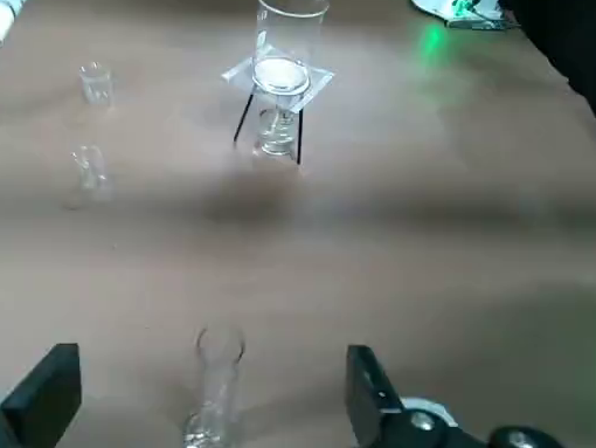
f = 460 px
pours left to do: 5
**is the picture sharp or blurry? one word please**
blurry

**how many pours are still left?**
there are 5 pours left to do.

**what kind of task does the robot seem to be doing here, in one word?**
chemistry

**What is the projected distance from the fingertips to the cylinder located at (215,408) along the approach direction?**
29.4 centimetres

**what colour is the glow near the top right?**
bright green

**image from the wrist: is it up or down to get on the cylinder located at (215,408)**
down

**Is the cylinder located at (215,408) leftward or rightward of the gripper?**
left

